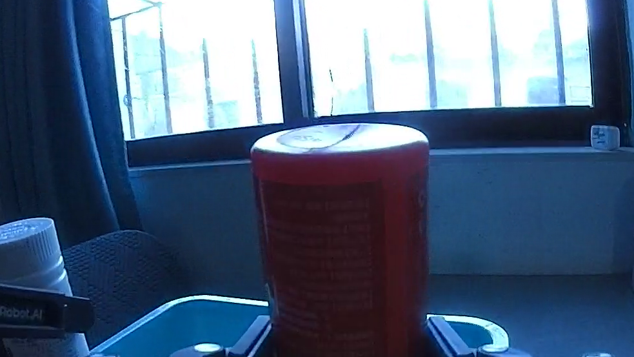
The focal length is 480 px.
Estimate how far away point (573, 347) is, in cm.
61.5
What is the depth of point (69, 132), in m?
0.957
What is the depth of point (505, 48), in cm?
98.5
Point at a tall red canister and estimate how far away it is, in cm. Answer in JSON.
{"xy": [338, 192], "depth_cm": 9.4}
